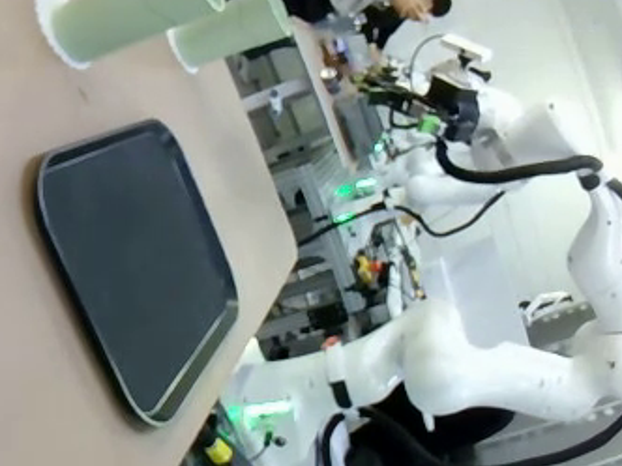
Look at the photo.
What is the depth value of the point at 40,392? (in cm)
44.8 centimetres or so.

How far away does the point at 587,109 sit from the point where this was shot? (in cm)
Maybe 512.4 centimetres.

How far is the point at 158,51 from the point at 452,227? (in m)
Best guess: 1.717 metres.

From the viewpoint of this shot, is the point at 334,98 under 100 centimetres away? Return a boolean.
false

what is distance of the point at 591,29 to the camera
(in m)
Maybe 4.590 metres.

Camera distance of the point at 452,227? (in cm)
About 243.5 centimetres from the camera.

